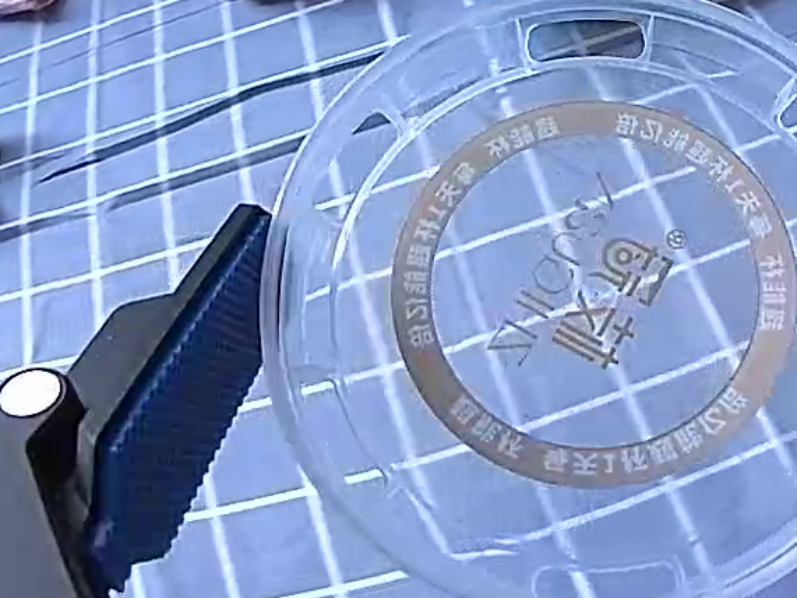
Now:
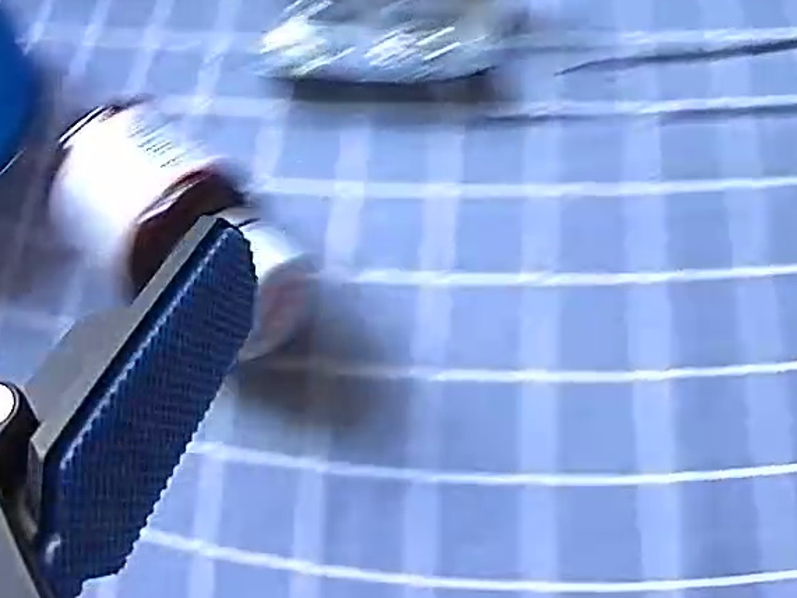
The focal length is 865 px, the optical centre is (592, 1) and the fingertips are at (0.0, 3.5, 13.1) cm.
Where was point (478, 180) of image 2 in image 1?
out of view
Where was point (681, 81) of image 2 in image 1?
[134, 165]
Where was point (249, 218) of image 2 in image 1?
out of view
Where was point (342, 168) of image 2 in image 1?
out of view
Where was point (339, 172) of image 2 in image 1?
out of view
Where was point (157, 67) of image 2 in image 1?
out of view
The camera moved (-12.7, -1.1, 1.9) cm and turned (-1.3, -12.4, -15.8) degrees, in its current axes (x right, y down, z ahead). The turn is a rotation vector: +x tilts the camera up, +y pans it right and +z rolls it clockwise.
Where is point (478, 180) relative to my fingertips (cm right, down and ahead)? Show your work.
Same point in image 1: out of view, so can't triangulate
Depth ~ 23.1 cm
Right of the camera = (x - centre x) * depth / focal length = (478 - 592) * 23.1 / 865 = -3.0 cm
Down from the camera = (y - centre y) * depth / focal length = (180 - 1) * 23.1 / 865 = 4.8 cm
From the fingertips = (right, down, depth) - fingertips = (-3.0, 4.8, 23.1) - (0.0, 3.5, 13.1) = (-3.0, 1.3, 10.0) cm
Would the fingertips close on that exact spot? no
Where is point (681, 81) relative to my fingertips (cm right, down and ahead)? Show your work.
Same point in image 1: (134, 165)
Lens distortion: too large to triangulate
Depth ~ 25.0 cm
Right of the camera = (x - centre x) * depth / focal length = (681 - 592) * 25.0 / 865 = 2.6 cm
Down from the camera = (y - centre y) * depth / focal length = (81 - 1) * 25.0 / 865 = 2.3 cm
From the fingertips = (right, down, depth) - fingertips = (2.6, 2.3, 25.0) - (0.0, 3.5, 13.1) = (2.6, -1.2, 11.9) cm
Would the fingertips close on that exact spot? no
